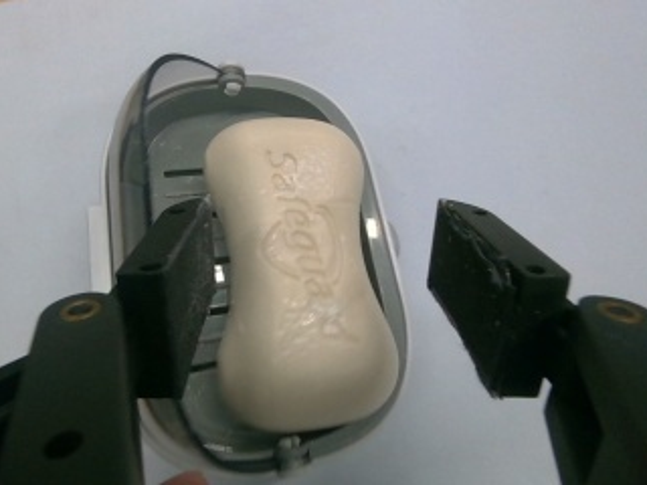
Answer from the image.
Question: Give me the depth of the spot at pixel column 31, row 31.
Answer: Approximately 19.2 centimeters

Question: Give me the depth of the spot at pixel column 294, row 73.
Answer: Approximately 20.1 centimeters

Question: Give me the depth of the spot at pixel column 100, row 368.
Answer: Approximately 5.8 centimeters

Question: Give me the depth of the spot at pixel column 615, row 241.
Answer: Approximately 19.8 centimeters

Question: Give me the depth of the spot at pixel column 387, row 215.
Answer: Approximately 19.0 centimeters

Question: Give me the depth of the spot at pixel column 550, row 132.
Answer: Approximately 21.0 centimeters

